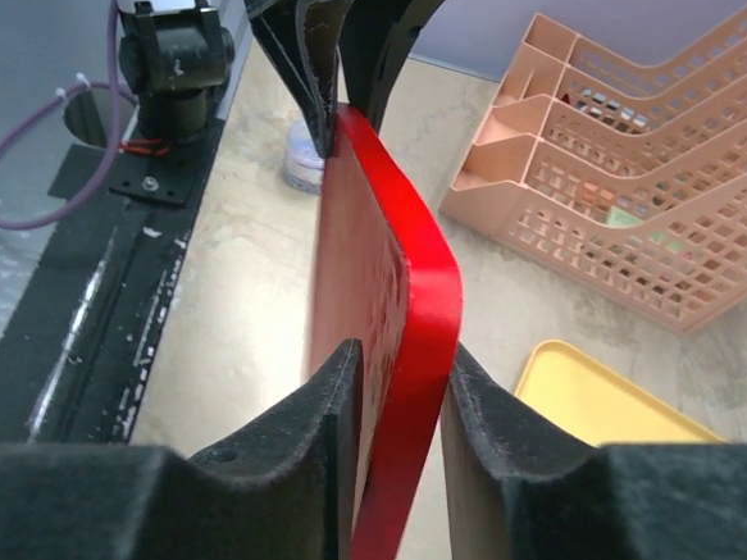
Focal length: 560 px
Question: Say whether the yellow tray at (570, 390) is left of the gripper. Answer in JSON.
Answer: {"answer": false}

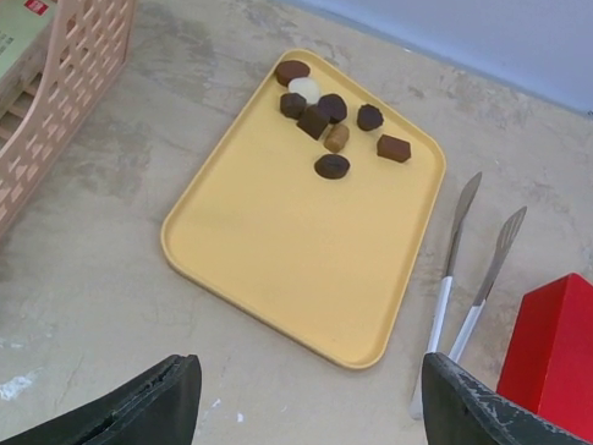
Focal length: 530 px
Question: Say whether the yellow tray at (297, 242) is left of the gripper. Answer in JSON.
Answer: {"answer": true}

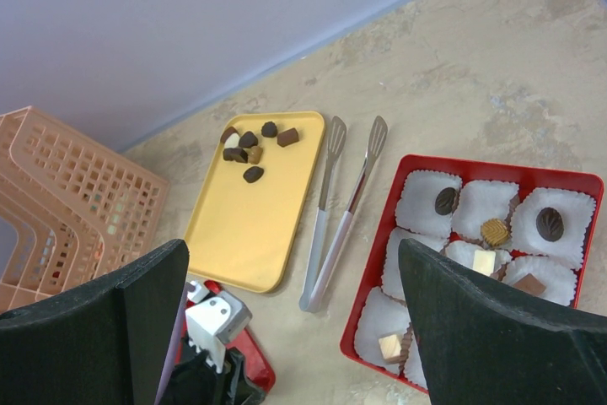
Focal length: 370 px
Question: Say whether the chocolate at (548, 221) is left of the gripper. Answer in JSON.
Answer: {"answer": false}

